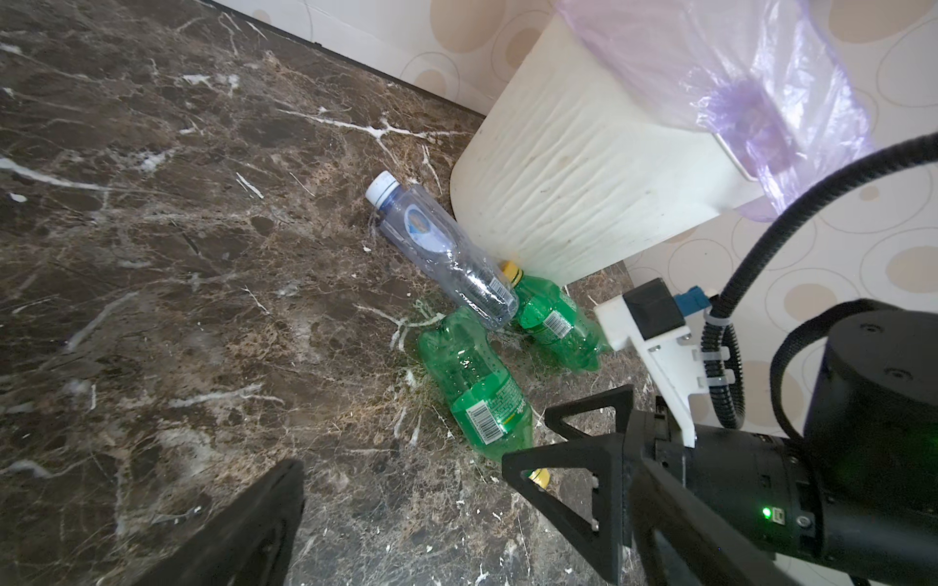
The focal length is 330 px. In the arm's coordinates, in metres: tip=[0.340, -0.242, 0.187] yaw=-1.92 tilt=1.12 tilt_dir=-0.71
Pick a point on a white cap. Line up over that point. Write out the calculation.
White cap: pixel (382, 186)
Spot straight below the gripper: (305, 493)
Error right in the image ≈ 0.004 m
Error up in the image ≈ 0.229 m
Image right, in the arm's axes = (cos(yaw), sin(yaw)) = (cos(-1.92), sin(-1.92)) = (-0.342, -0.940)
Image up, in the arm's axes = (-sin(yaw), cos(yaw)) = (0.940, -0.342)
Move = error right · image right + error up · image up = 0.004 · (-0.342, -0.940) + 0.229 · (0.940, -0.342) = (0.214, -0.082) m
Target = tip + move = (0.340, -0.242) + (0.214, -0.082) = (0.554, -0.324) m
Distance to move = √(0.214² + (-0.082)²) = 0.229 m
Lined up to begin with (within 0.02 m)? 0.229 ≥ 0.02, so no
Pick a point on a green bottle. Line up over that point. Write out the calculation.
Green bottle: pixel (552, 318)
Spot straight below the gripper: (305, 493)
Error right in the image ≈ 0.208 m
Error up in the image ≈ 0.156 m
Image right, in the arm's axes = (cos(yaw), sin(yaw)) = (cos(-1.92), sin(-1.92)) = (-0.342, -0.940)
Image up, in the arm's axes = (-sin(yaw), cos(yaw)) = (0.940, -0.342)
Move = error right · image right + error up · image up = 0.208 · (-0.342, -0.940) + 0.156 · (0.940, -0.342) = (0.076, -0.249) m
Target = tip + move = (0.340, -0.242) + (0.076, -0.249) = (0.416, -0.491) m
Distance to move = √(0.076² + (-0.249)²) = 0.260 m
Lined up to begin with (within 0.02 m)? 0.260 ≥ 0.02, so no
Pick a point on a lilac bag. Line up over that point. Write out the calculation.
Lilac bag: pixel (734, 70)
Spot straight below the gripper: (305, 493)
Error right in the image ≈ 0.130 m
Error up in the image ≈ 0.201 m
Image right, in the arm's axes = (cos(yaw), sin(yaw)) = (cos(-1.92), sin(-1.92)) = (-0.342, -0.940)
Image up, in the arm's axes = (-sin(yaw), cos(yaw)) = (0.940, -0.342)
Move = error right · image right + error up · image up = 0.130 · (-0.342, -0.940) + 0.201 · (0.940, -0.342) = (0.144, -0.191) m
Target = tip + move = (0.340, -0.242) + (0.144, -0.191) = (0.484, -0.433) m
Distance to move = √(0.144² + (-0.191)²) = 0.239 m
Lined up to begin with (within 0.02 m)? 0.239 ≥ 0.02, so no
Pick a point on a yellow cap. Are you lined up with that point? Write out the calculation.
Yellow cap: pixel (509, 267)
Spot straight below the gripper: (305, 493)
Error right in the image ≈ 0.156 m
Error up in the image ≈ 0.203 m
Image right, in the arm's axes = (cos(yaw), sin(yaw)) = (cos(-1.92), sin(-1.92)) = (-0.342, -0.940)
Image up, in the arm's axes = (-sin(yaw), cos(yaw)) = (0.940, -0.342)
Move = error right · image right + error up · image up = 0.156 · (-0.342, -0.940) + 0.203 · (0.940, -0.342) = (0.137, -0.216) m
Target = tip + move = (0.340, -0.242) + (0.137, -0.216) = (0.477, -0.458) m
Distance to move = √(0.137² + (-0.216)²) = 0.256 m
Lined up (within 0.02 m)? 0.256 ≥ 0.02, so no
